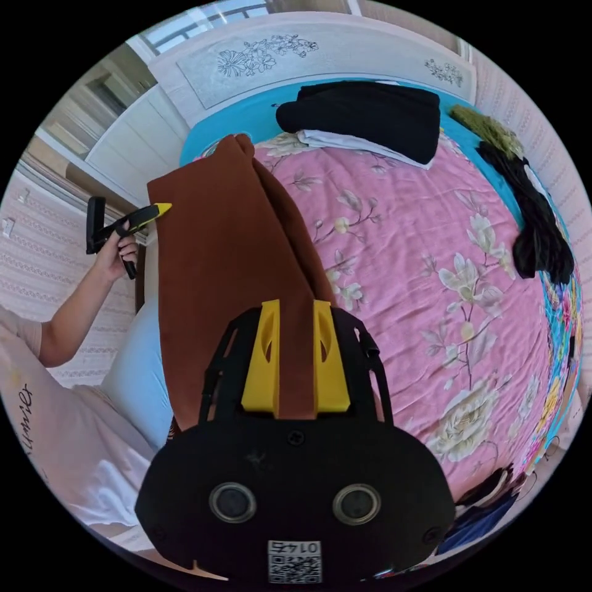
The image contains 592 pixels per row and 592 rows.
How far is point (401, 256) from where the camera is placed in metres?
0.219

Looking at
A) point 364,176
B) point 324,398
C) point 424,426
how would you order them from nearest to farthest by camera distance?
point 324,398, point 424,426, point 364,176

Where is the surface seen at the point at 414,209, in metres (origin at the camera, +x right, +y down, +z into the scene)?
(0.192, -0.153, 0.221)

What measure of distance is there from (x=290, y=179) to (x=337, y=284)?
21.5cm

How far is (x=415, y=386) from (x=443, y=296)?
0.139 m

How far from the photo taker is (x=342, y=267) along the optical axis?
0.228 m

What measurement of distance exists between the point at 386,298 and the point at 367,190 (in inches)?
7.17

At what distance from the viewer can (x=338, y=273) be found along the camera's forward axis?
228 millimetres

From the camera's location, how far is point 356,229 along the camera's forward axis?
233 mm

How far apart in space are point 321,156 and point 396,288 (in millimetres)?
294

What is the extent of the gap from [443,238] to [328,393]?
11.90 inches

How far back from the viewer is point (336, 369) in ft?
0.238

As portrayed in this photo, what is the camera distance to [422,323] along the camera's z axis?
207 millimetres

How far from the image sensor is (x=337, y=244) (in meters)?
0.234

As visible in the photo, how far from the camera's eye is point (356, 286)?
223mm

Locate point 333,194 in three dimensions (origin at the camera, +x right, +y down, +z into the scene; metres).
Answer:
(0.059, -0.179, 0.249)

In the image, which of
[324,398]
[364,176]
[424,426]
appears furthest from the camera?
[364,176]

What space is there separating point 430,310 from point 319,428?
0.246 metres

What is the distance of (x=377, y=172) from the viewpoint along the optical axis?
0.241 meters

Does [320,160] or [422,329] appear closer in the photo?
[422,329]

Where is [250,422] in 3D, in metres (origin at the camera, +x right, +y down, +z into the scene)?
(-0.016, 0.040, 0.048)

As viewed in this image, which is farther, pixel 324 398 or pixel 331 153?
pixel 331 153

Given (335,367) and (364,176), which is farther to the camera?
(364,176)
